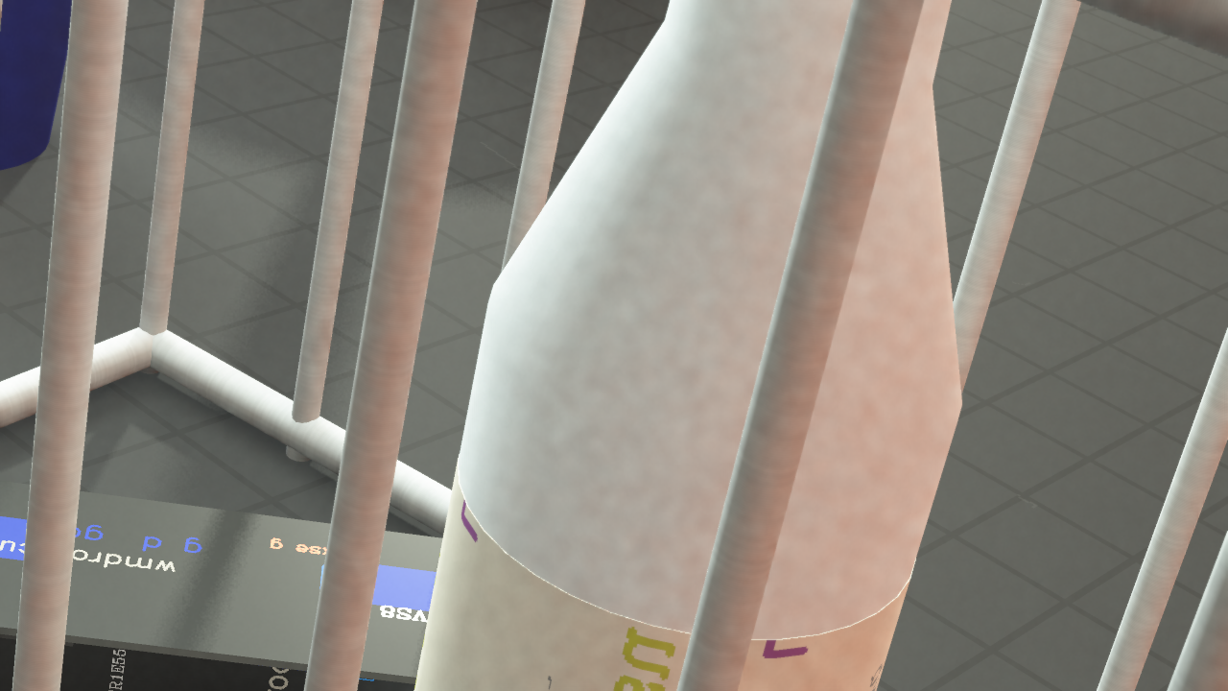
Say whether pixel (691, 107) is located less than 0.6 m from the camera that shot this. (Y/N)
Y
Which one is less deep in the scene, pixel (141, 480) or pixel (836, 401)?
pixel (836, 401)
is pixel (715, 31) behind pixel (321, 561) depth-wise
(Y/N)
N
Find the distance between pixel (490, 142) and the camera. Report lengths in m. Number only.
0.674
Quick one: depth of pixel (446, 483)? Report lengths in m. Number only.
0.506
